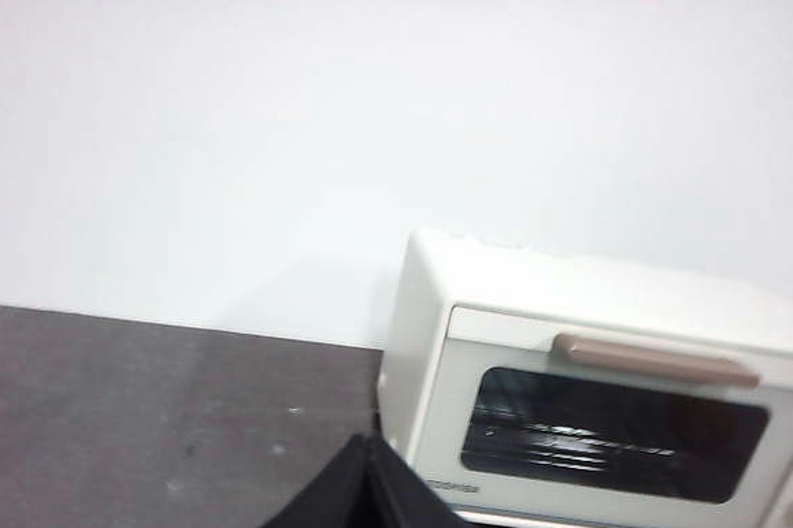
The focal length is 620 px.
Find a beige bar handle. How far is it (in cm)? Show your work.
Pixel: (590, 352)
Opposite edges: (552, 345), (759, 378)
Size in the image = sqrt((759 - 552)**2 + (378 - 345)**2) = 210 px
Real size ~ 13.8 cm
Depth = focal length * real size / size in the image = 620 * 13.8 / 210 = 40.7 cm
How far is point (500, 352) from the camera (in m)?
0.432
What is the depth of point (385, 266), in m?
0.777
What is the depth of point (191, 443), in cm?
55.2
